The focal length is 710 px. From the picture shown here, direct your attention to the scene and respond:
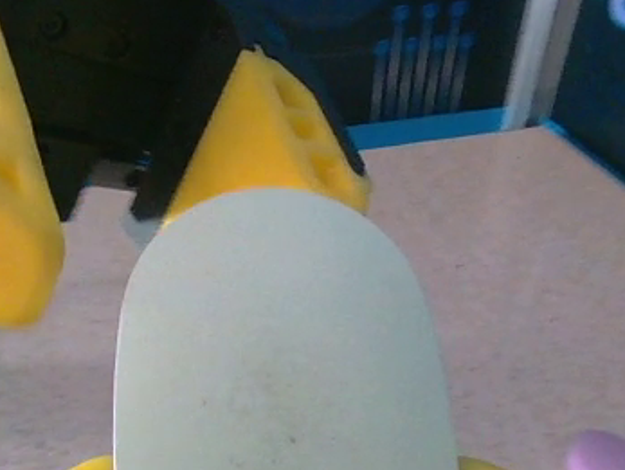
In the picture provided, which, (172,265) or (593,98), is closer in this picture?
(172,265)

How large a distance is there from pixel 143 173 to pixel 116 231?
1.624 feet

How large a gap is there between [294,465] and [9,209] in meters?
0.049

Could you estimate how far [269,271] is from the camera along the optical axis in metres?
0.089

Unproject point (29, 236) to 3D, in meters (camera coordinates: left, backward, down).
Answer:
(0.038, -0.092, 0.000)

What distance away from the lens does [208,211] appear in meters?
0.092

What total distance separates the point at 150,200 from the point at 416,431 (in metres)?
0.116

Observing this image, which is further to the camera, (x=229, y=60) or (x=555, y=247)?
(x=555, y=247)

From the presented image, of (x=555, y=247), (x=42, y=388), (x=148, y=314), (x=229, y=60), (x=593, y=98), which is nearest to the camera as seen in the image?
(x=148, y=314)

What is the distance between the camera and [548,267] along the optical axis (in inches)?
25.61

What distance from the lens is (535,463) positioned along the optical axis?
471 millimetres

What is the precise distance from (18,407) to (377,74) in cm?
56.3

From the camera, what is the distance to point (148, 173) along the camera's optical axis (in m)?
0.182

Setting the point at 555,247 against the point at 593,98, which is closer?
the point at 555,247

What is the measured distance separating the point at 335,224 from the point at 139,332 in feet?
0.096

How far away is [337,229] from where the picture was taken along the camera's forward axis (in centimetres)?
9.4

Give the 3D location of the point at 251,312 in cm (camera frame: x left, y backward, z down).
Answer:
(0.8, -8.6, 1.0)

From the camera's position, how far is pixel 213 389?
0.081m

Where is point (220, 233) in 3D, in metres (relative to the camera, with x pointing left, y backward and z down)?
(0.012, -0.091, 0.000)

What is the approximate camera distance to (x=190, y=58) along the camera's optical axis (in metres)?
0.170

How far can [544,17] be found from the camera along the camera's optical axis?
858 mm

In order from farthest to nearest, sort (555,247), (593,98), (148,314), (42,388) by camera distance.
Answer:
(593,98) → (555,247) → (42,388) → (148,314)

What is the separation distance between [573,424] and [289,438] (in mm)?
473
